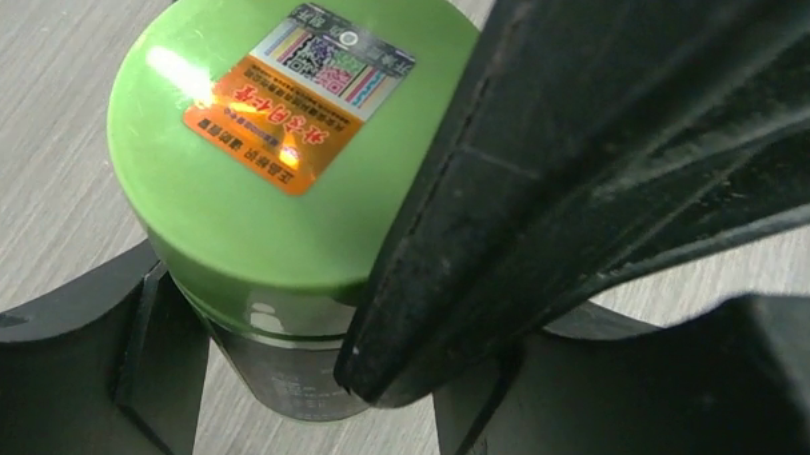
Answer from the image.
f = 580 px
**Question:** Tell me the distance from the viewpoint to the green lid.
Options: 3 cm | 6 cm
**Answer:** 6 cm

